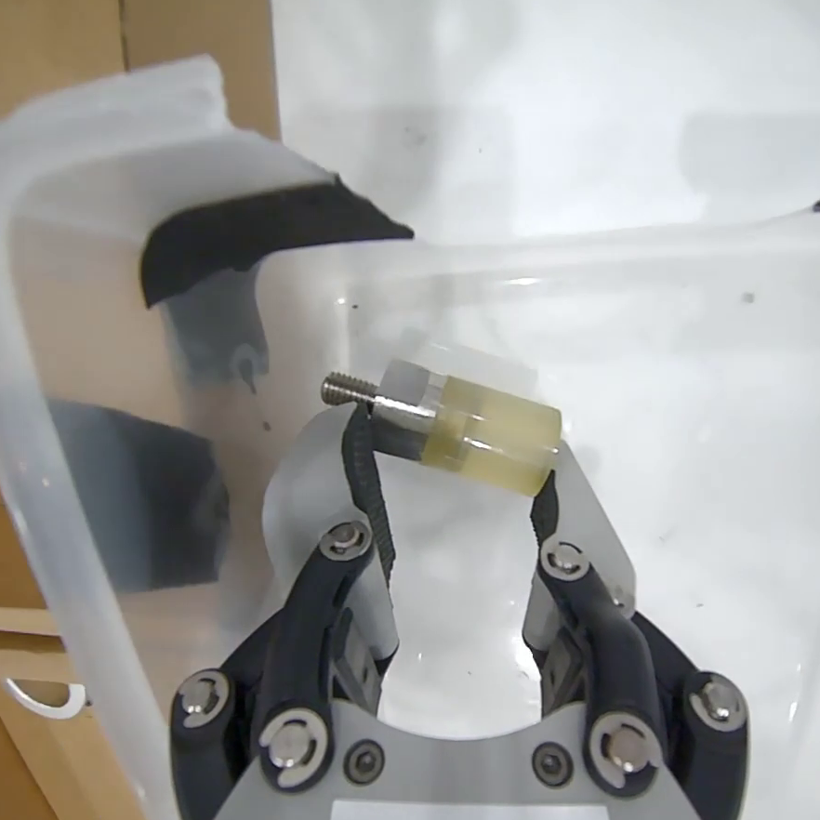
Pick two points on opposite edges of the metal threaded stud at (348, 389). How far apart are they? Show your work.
True size ≈ 1.5 cm
Edges: (321, 389), (376, 389)
Size in pixels = 376 - 321 = 55 px
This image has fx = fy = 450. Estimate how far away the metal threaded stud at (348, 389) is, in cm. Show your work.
Depth = focal length * true size / size in pixels = 450 * 1.5 / 55 = 12.3 cm
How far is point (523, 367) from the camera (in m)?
0.141
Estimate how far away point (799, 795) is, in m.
0.186
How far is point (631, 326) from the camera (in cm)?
13.6
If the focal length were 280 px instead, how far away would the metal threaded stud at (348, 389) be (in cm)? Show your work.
Depth = focal length * true size / size in pixels = 280 * 1.5 / 55 = 7.6 cm
